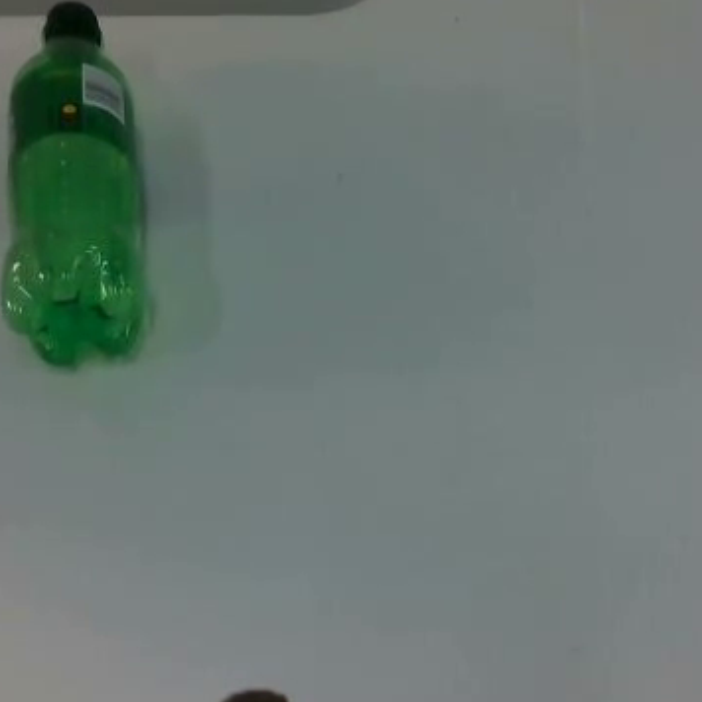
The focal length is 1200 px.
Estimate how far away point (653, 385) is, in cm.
52.7
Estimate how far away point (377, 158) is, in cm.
63.6
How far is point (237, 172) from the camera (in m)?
0.633
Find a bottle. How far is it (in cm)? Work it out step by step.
Location: (75, 290)
Edges: (10, 184), (140, 184)
Apparent size = 140 - 10 = 130 px
Real size ≈ 6.0 cm
Distance from the camera = focal length × real size / apparent size = 1200 × 6.0 / 130 = 55.4 cm
